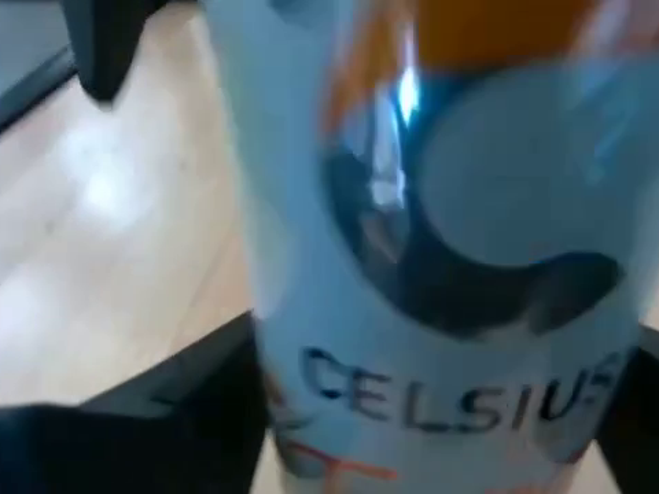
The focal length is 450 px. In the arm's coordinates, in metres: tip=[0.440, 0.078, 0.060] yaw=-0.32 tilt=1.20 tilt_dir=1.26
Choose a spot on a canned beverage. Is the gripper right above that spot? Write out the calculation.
Canned beverage: pixel (471, 135)
Going straight down, the gripper lands at: (410, 436)
Error right in the picture ≈ 0.002 m
Error up in the picture ≈ -0.026 m (as if seen from straight overhead; perspective puts the point's pixel above the landing spot)
Picture right, in the arm's axes = (cos(yaw), sin(yaw)) = (cos(-0.32), sin(-0.32)) = (0.949, -0.315)
Picture up, in the arm's axes = (-sin(yaw), cos(yaw)) = (0.315, 0.949)
Move = error right × picture right + error up × picture up = 0.002 × (0.949, -0.315) + (-0.026) × (0.315, 0.949) = (-0.006, -0.025) m
New position = tip + move = (0.440, 0.078) + (-0.006, -0.025) = (0.434, 0.053) m
Length of the move = √((-0.006)² + (-0.025)²) = 0.026 m
Lined up (within 0.02 m)? 0.026 ≥ 0.02, so no
